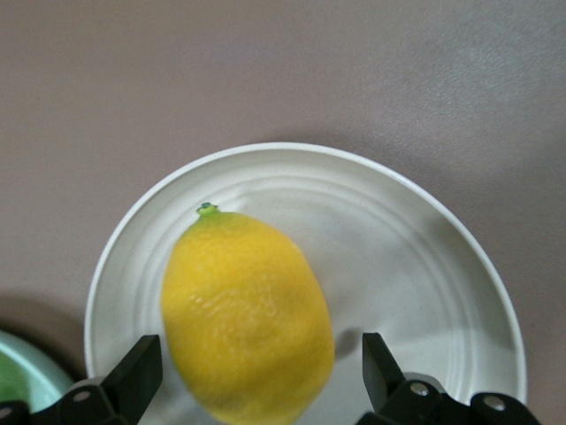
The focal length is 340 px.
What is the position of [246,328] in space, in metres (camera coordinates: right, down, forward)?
(-0.013, 0.038, 0.115)

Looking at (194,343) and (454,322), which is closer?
(194,343)

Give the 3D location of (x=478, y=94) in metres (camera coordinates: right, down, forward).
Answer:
(0.085, -0.052, 0.149)

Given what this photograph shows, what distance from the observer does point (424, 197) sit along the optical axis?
14.4cm

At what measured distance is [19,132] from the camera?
0.657 feet

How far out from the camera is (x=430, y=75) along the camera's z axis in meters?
0.15

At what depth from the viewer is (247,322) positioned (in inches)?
4.53

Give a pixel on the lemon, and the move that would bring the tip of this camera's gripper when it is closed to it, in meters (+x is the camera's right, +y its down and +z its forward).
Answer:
[248,315], offset (-0.001, -0.025, -0.048)

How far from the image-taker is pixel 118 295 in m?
0.17

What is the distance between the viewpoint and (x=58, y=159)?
0.643ft

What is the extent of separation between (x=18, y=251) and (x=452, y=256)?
0.797 feet

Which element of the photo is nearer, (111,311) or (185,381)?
(185,381)

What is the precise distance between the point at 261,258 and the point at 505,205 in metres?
0.11

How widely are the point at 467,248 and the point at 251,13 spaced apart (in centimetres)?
14.8

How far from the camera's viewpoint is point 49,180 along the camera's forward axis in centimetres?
19.9

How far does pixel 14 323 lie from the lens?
8.38 inches

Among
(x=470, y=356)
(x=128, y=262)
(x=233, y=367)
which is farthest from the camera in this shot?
(x=128, y=262)

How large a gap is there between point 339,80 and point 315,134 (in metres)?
0.03
